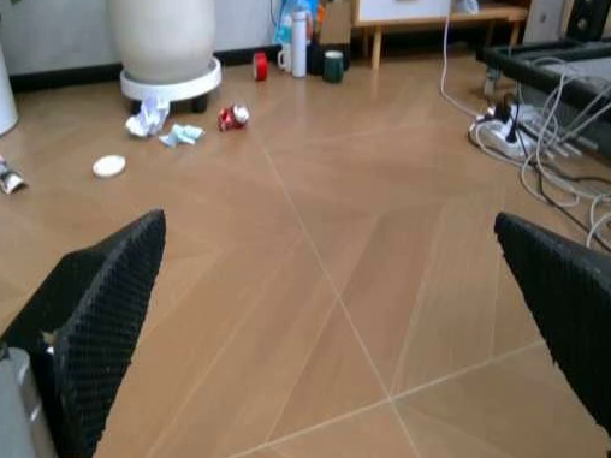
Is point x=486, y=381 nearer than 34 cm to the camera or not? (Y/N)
N
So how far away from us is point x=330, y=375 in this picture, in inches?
25.7 in or so.
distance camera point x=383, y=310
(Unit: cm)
That's 75.9 cm.
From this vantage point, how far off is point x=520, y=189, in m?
Somewhere near 1.096 m.
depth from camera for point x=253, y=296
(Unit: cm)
About 77.9 cm from the camera.
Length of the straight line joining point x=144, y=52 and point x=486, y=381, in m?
That's roughly 1.271 m.
